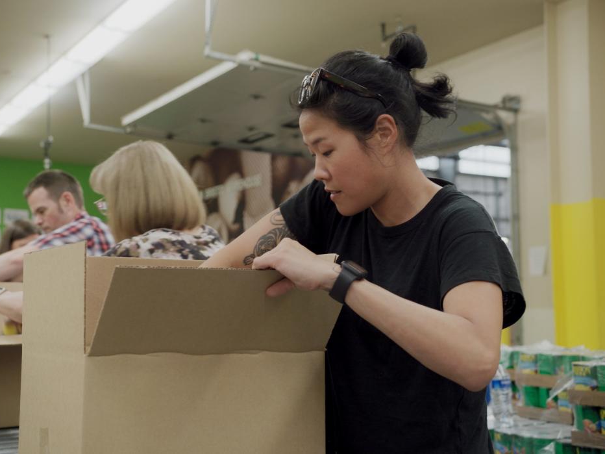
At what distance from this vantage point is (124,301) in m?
0.92

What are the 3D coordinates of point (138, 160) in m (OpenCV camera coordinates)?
(-0.49, -0.20, 2.03)

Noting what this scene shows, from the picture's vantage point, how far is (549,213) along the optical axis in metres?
4.71

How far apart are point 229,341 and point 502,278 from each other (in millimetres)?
439

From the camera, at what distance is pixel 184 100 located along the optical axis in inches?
191

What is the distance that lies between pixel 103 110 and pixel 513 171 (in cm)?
444

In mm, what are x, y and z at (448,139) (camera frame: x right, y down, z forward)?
(1159, -695, 5455)

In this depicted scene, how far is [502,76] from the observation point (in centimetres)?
534

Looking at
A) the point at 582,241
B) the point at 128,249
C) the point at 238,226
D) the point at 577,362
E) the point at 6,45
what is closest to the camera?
the point at 128,249

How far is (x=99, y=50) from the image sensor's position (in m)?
5.37

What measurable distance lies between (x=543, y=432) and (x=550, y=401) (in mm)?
239

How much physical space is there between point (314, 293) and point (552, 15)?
14.0 ft

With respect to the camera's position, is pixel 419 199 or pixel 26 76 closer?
pixel 419 199

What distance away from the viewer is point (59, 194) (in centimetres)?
304

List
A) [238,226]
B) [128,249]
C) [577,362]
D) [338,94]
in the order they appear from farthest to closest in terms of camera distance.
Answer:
[238,226] → [577,362] → [128,249] → [338,94]

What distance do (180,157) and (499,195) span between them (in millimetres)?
5181

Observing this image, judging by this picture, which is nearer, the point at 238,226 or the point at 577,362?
the point at 577,362

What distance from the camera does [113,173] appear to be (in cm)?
204

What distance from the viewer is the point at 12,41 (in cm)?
537

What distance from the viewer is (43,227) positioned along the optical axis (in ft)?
10.1

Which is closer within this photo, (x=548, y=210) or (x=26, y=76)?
(x=548, y=210)

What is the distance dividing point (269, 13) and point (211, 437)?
423 centimetres

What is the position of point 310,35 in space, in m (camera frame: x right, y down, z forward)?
(0.06, -1.47, 5.23)
